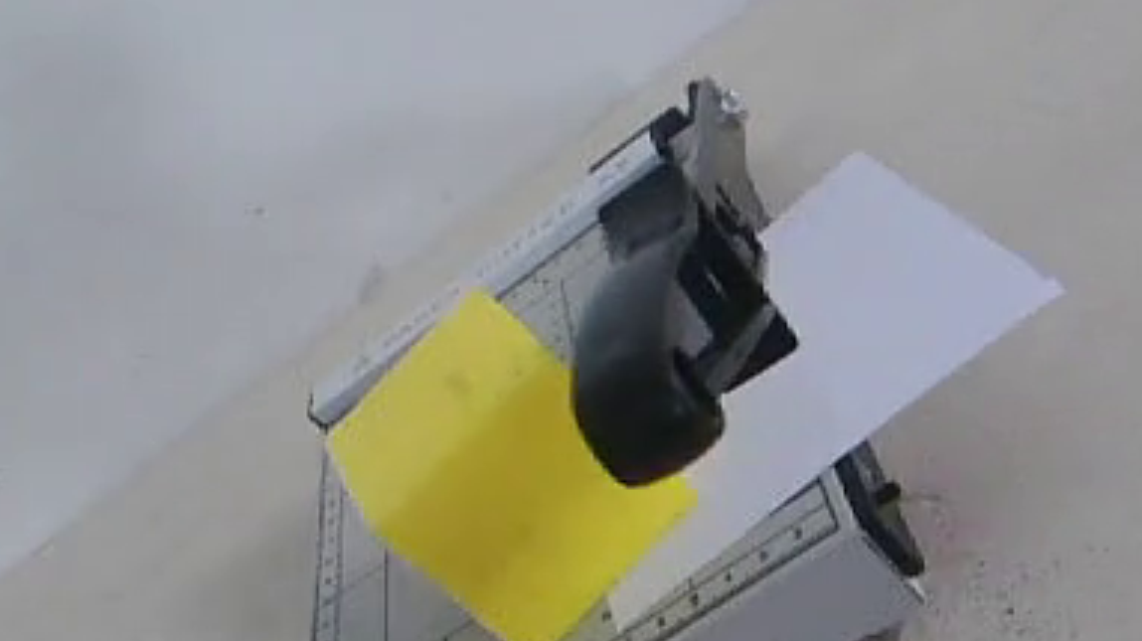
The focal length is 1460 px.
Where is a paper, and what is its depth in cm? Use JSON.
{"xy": [466, 460], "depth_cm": 34.6}
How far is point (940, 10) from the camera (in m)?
0.530
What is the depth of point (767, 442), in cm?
37.0
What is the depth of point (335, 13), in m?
0.616
